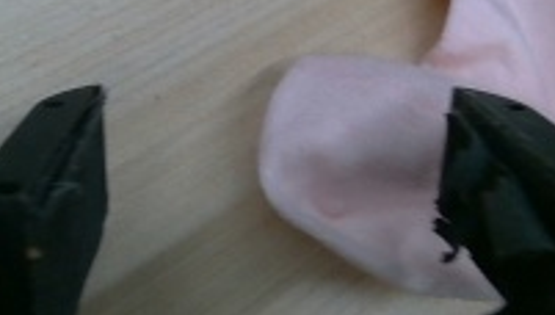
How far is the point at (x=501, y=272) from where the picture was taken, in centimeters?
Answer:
~7.9 centimeters
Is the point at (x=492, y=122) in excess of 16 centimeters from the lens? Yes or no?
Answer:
No
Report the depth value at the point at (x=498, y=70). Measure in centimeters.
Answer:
~14.3 centimeters
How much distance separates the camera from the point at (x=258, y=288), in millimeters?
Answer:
~123 millimeters
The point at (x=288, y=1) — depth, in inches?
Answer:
~5.5 inches
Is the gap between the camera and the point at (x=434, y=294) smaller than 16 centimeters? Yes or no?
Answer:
Yes
